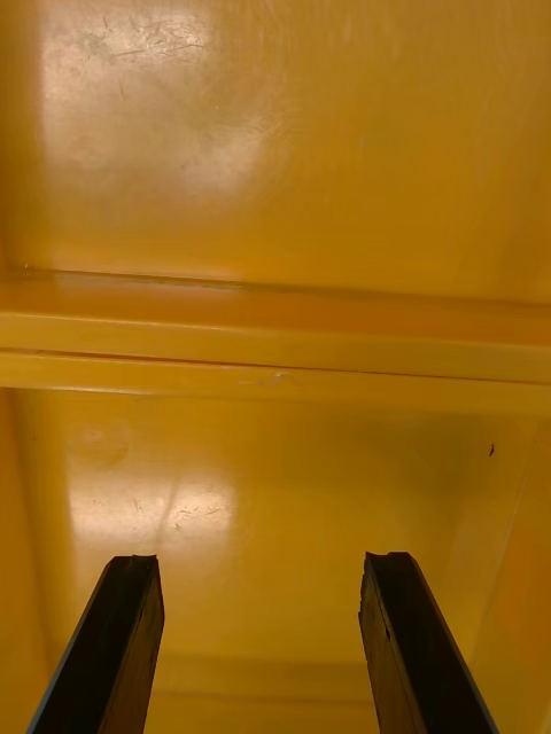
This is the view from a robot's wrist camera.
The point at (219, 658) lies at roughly 32 centimetres from the camera.
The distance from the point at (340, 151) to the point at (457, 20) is 7 centimetres.
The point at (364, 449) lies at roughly 26 centimetres from the camera.
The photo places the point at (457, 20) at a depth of 19 centimetres.
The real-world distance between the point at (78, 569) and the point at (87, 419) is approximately 11 centimetres.
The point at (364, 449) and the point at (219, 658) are 19 centimetres apart.
